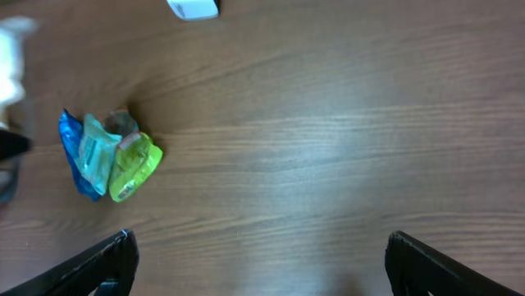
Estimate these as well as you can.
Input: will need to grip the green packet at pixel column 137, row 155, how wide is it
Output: roughly 0.070 metres
